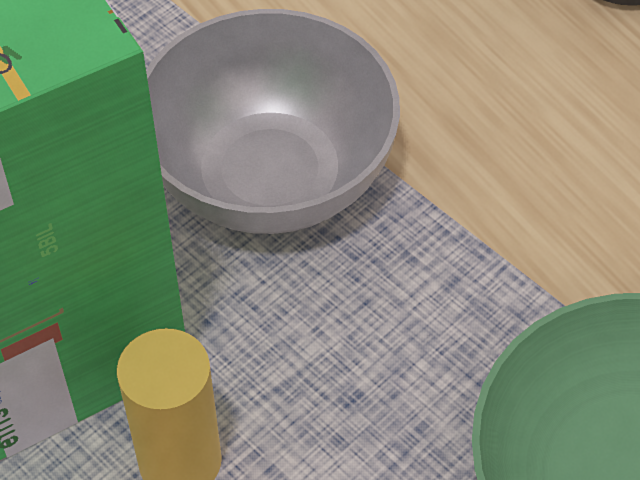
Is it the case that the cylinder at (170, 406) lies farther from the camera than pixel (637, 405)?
No
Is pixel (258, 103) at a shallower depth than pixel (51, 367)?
No
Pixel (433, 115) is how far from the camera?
71.1 centimetres
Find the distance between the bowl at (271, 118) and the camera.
70.1 centimetres
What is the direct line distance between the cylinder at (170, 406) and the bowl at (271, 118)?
21.2 centimetres
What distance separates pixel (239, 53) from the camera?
69.3 centimetres
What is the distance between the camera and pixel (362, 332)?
63.6 centimetres
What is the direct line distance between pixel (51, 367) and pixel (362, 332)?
14.2 centimetres
